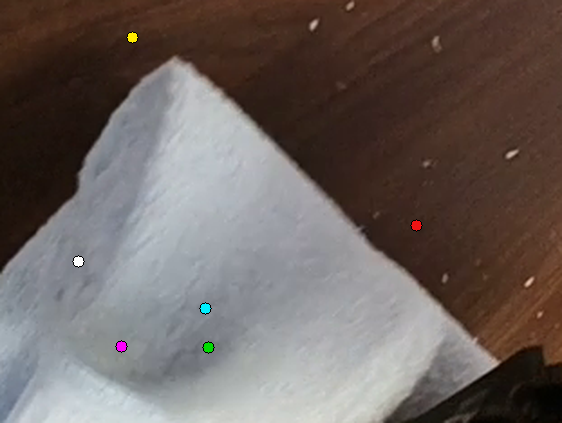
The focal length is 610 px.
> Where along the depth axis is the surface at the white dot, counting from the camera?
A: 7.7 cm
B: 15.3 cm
B: 15.3 cm
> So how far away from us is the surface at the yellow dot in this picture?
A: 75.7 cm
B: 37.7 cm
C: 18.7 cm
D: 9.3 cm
C: 18.7 cm
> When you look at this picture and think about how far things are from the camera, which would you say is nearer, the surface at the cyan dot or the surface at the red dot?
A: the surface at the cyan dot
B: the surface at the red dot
A: the surface at the cyan dot
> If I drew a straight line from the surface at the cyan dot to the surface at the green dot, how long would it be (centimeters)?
1.1 cm
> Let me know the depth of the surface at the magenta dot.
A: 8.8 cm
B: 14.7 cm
B: 14.7 cm
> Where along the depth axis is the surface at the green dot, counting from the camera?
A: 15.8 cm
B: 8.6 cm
A: 15.8 cm
